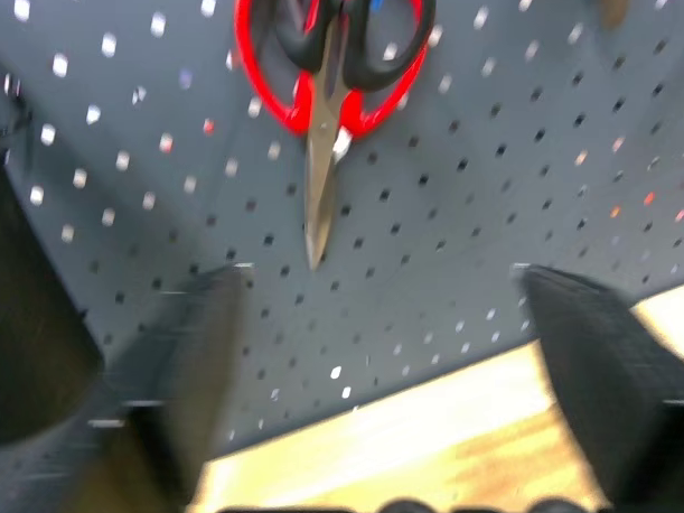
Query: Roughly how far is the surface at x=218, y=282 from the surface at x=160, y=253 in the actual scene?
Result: Roughly 18.3 centimetres.
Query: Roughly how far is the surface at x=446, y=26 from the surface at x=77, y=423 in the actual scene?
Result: Roughly 22.3 centimetres.
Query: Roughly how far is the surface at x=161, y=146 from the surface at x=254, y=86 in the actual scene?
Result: Roughly 5.7 centimetres.
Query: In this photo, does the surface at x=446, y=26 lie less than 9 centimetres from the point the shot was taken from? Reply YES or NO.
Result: NO
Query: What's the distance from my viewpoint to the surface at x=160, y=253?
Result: Depth: 25.5 centimetres.
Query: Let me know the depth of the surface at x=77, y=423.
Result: Roughly 6.2 centimetres.
